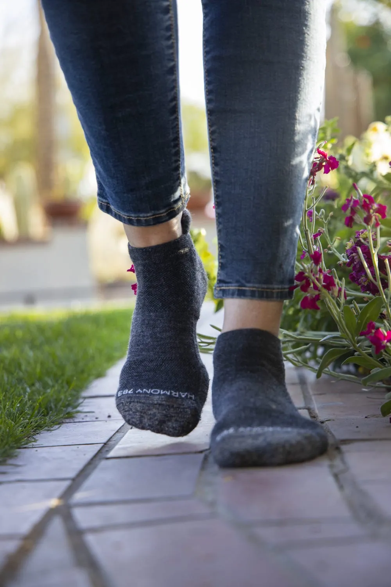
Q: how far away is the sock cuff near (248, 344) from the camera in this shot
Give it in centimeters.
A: Approx. 105.4cm
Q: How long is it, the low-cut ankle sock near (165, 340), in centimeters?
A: Approx. 25.4cm
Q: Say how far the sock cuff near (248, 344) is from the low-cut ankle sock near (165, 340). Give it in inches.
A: Approx. 4.5in
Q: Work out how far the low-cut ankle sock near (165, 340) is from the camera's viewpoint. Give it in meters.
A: Approx. 1.123m
